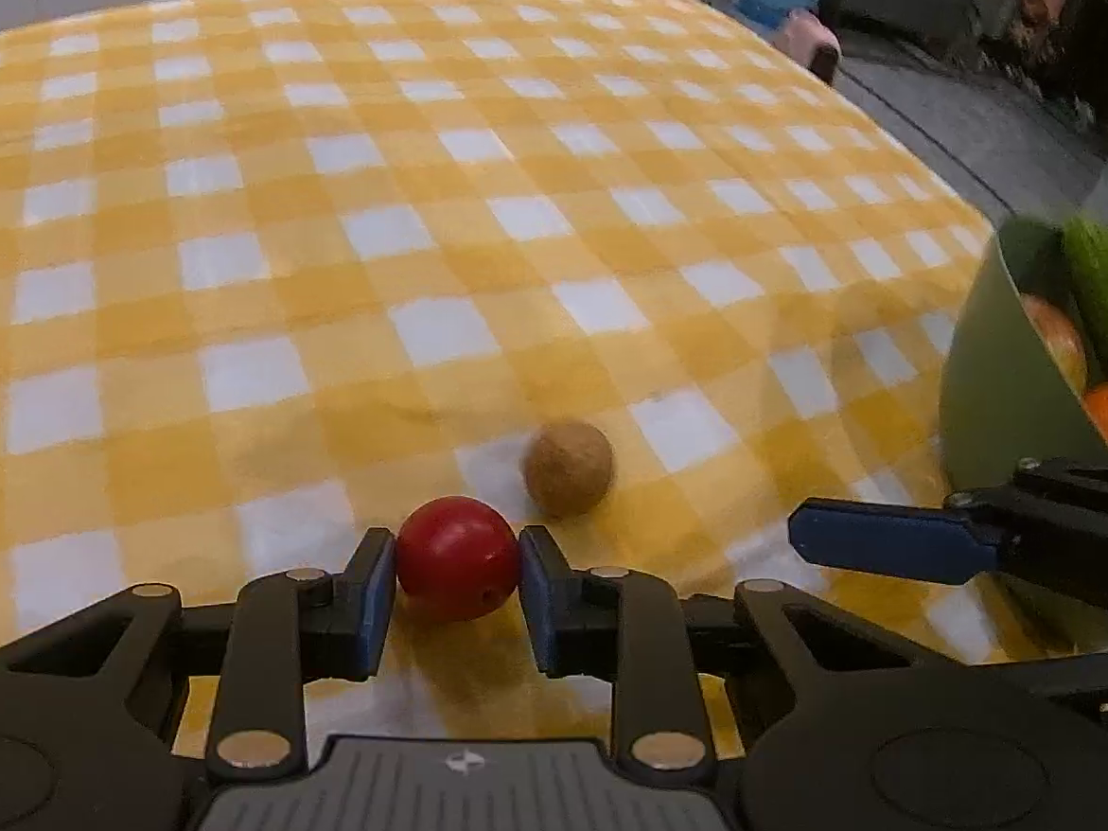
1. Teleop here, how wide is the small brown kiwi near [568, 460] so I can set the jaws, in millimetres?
Approx. 26 mm
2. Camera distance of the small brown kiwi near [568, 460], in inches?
Approx. 7.5 in
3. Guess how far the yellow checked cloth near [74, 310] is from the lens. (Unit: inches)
Approx. 8.6 in
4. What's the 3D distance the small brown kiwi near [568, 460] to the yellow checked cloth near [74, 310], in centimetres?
Approx. 17.1 cm
